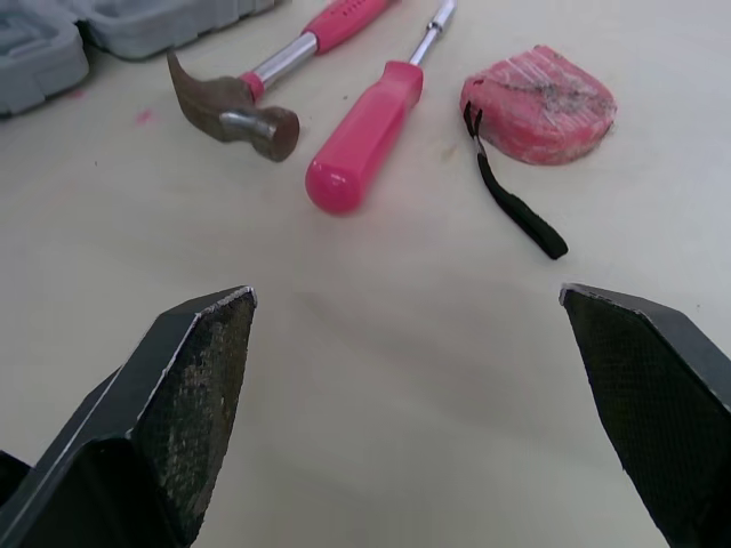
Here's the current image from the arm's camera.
depth reading for the tape measure at (539, 103)	187 millimetres.
depth reading for the surface at (299, 227)	159 millimetres.
depth reading for the surface at (205, 317)	73 millimetres.
depth reading for the surface at (155, 119)	193 millimetres.
